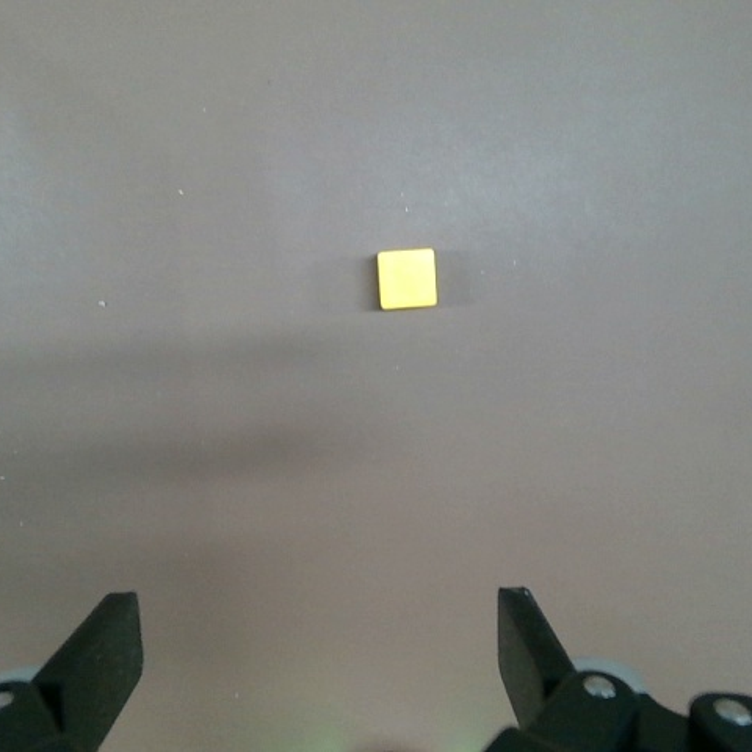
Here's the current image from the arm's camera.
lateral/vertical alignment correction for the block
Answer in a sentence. Jog 0.057 m to the right and 0.112 m up.
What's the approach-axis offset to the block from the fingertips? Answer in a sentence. I'd say 0.395 m.
